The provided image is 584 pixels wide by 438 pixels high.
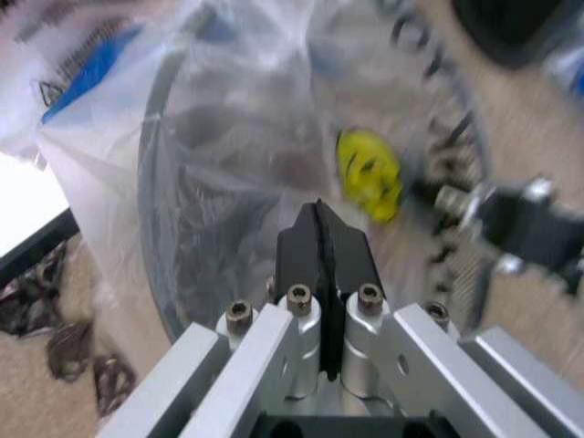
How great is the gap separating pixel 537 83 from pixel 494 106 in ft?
0.339

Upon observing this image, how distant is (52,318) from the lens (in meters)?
0.467

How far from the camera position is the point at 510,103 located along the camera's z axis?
2.062 ft

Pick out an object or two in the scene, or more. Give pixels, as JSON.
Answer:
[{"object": "see-through bag", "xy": [237, 137]}]

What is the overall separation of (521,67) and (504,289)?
0.358 meters

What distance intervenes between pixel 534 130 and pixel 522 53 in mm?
125

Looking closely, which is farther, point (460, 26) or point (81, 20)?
point (460, 26)

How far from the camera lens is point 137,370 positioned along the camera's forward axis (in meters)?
0.463

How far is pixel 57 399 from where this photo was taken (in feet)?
1.452

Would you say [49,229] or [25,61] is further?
[49,229]

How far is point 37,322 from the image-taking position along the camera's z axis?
46.1 centimetres

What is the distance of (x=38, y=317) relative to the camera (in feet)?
1.521

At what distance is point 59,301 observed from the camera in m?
0.474

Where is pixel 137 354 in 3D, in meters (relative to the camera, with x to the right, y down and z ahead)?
(-0.243, 0.159, 0.469)

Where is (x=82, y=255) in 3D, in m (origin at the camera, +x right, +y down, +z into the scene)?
(-0.347, 0.042, 0.492)

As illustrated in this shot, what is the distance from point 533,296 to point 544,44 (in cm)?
37.0

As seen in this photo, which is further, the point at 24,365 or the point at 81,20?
the point at 24,365

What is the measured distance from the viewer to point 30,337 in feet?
1.495
